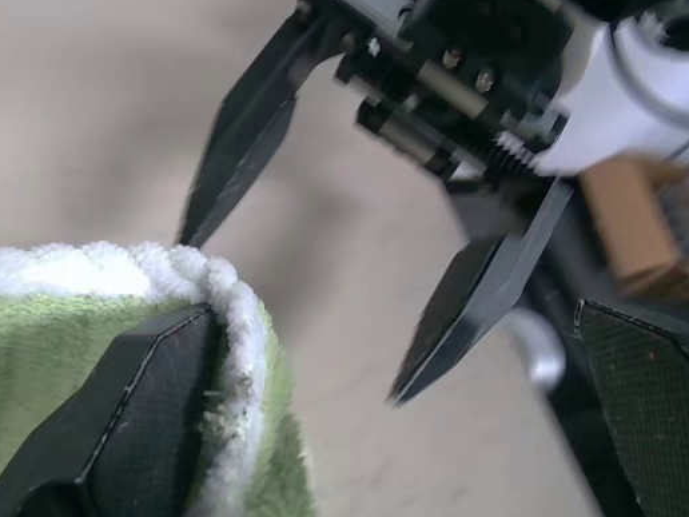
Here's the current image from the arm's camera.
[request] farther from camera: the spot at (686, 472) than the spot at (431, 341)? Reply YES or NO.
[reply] NO.
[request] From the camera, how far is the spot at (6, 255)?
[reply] 89 mm.
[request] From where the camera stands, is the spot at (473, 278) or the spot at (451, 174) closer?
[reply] The spot at (473, 278).
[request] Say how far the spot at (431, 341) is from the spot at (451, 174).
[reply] 61 mm.
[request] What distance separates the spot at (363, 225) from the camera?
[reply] 233 mm.
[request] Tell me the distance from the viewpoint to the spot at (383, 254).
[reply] 230 mm.
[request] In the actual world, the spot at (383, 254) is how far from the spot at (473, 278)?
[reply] 100 mm.
